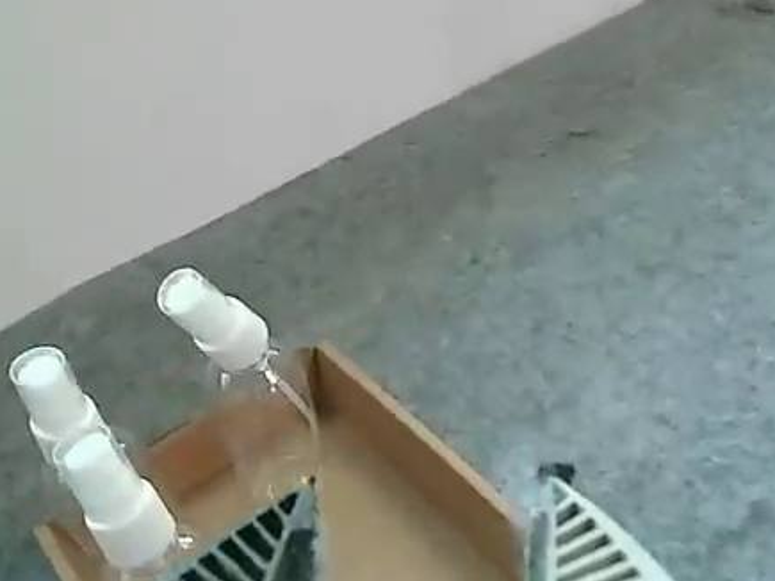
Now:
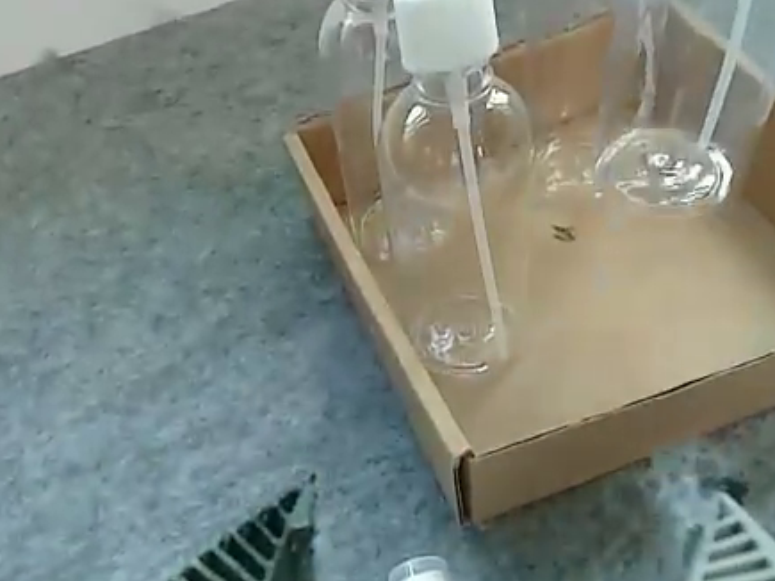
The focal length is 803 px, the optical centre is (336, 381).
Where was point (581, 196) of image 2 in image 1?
hidden
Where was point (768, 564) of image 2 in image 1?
on the gripper
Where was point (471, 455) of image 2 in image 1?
out of view
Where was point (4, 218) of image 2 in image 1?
out of view
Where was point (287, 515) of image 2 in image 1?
on the gripper
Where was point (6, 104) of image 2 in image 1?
out of view
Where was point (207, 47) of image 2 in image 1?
out of view
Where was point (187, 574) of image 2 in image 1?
on the gripper
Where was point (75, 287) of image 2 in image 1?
out of view
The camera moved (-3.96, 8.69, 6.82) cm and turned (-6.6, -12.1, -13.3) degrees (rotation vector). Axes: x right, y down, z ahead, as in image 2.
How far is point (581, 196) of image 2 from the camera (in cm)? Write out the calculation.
In image 1: hidden, so can't triangulate
Depth ≈ 29.6 cm
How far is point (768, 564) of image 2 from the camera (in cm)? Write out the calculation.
In image 1: it moves with the camera, so can't triangulate
Depth ≈ 9.8 cm
